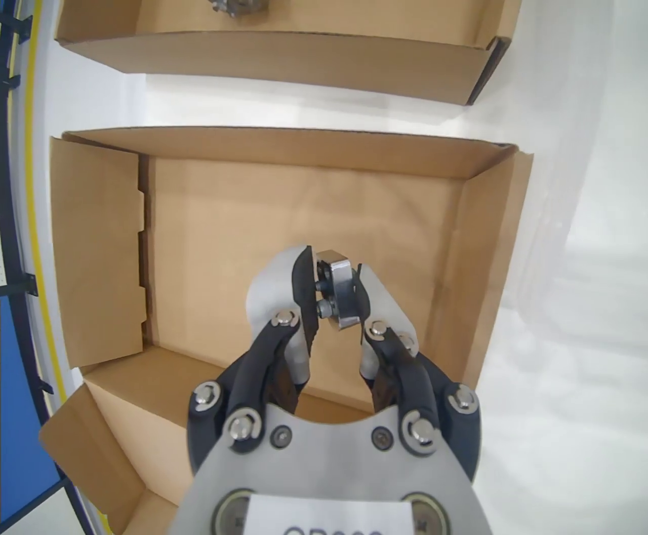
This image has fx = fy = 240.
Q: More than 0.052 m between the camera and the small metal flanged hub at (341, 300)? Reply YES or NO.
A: YES.
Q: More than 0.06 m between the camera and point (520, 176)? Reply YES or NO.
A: YES.
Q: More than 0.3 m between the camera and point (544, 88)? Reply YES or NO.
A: NO.
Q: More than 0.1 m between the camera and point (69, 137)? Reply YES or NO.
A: YES.
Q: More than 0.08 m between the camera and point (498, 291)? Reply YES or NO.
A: YES.
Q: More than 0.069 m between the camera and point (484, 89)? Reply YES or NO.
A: YES.
